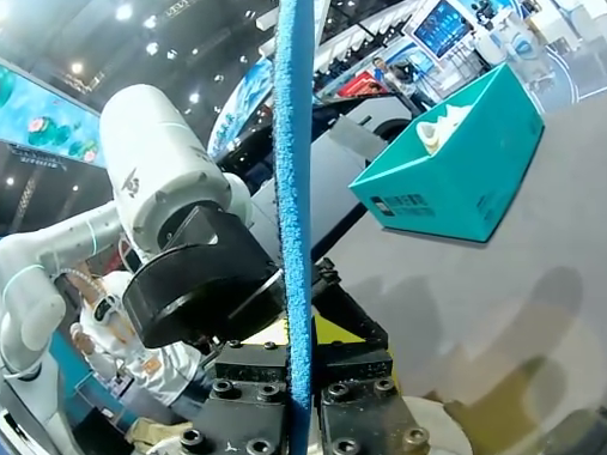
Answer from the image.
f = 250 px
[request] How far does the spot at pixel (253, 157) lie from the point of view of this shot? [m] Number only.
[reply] 2.626
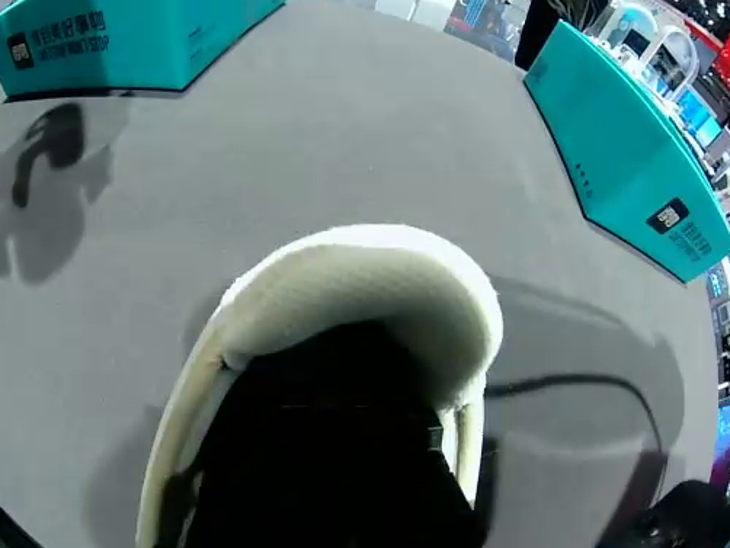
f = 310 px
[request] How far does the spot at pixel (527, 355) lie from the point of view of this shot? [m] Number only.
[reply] 0.180
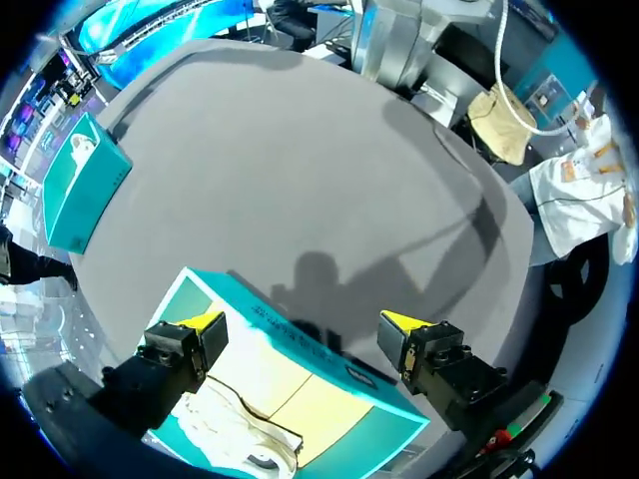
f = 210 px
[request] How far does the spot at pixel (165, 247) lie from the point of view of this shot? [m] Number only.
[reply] 0.339
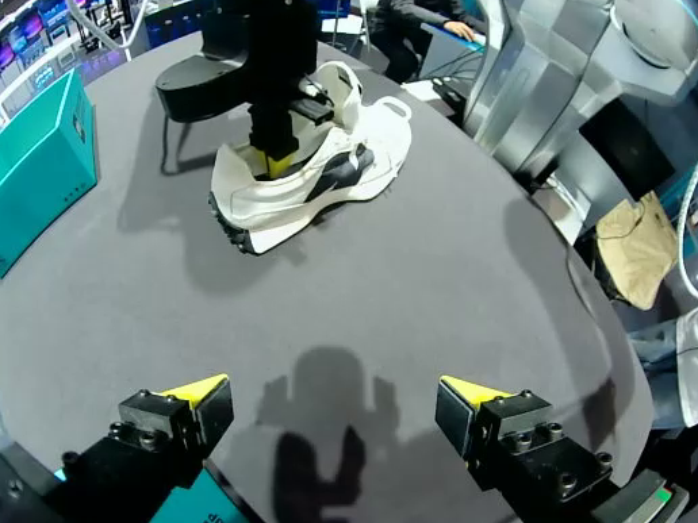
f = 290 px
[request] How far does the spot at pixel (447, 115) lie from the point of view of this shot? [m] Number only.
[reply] 0.880
